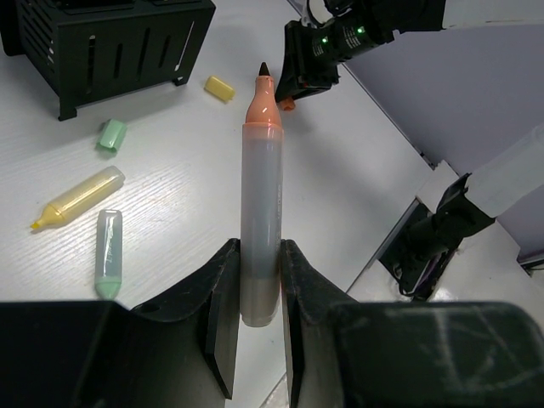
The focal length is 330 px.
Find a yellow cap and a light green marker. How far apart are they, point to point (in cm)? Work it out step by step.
Yellow cap: pixel (219, 87), depth ~ 50.0 cm
Light green marker: pixel (108, 255), depth ~ 32.7 cm
Gap in the image plane ~ 24.2 cm
Depth gap = 50.0 - 32.7 = 17.3 cm
Total distance = sqrt(gap in the image plane**2 + depth gap**2) = sqrt(24.2**2 + 17.3**2) = 29.7 cm
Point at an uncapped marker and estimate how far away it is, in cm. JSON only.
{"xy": [260, 204], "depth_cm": 12.4}
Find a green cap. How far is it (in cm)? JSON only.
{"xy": [112, 134], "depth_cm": 38.2}
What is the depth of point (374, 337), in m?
0.03
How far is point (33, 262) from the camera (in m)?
0.30
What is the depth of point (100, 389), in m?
0.03
